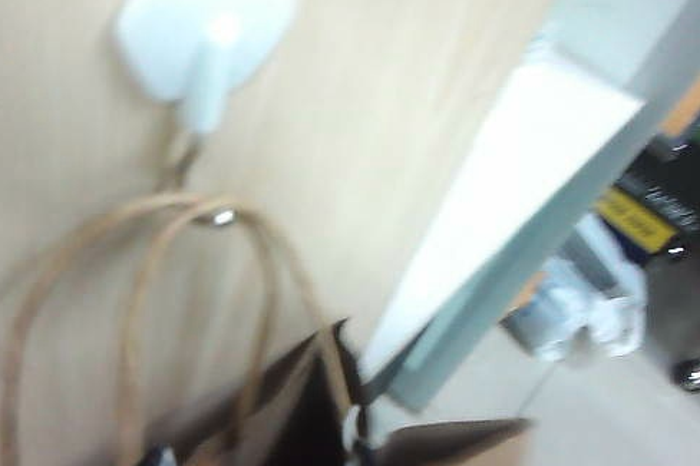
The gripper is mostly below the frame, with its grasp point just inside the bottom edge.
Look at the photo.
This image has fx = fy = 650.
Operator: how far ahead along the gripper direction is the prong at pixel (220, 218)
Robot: 4.6 cm
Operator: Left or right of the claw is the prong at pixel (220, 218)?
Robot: Left
